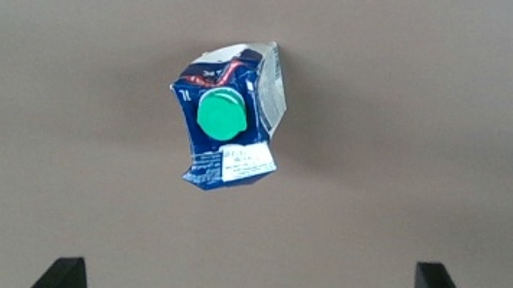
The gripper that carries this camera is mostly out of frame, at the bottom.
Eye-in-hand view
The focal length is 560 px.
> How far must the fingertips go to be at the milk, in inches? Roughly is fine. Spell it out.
eight inches
